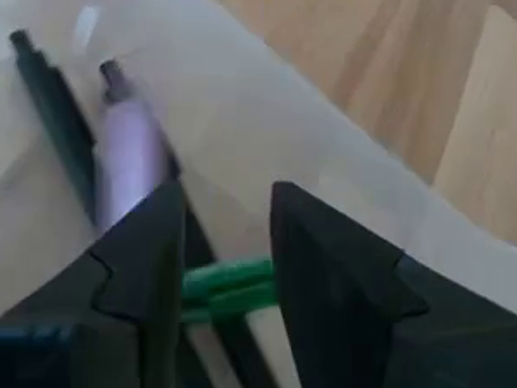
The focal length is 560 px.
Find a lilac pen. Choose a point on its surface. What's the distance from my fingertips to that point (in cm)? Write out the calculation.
Where the fingertips would meet: pixel (236, 211), depth: about 11.0 cm
Lilac pen: pixel (131, 181), depth: about 16.5 cm
Ahead = object depth - fingertip depth = 16.5 - 11.0 = 5.5 cm
Right of the fingertips: about -2.6 cm
Down from the fingertips: about 0.1 cm
Distance = sqrt(ahead^2 + right^2 + down^2) = sqrt(5.5^2 + (-2.6)^2 + 0.1^2) = 6.1 cm
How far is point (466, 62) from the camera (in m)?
0.259
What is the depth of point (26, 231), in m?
0.164
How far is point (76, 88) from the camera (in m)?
0.189
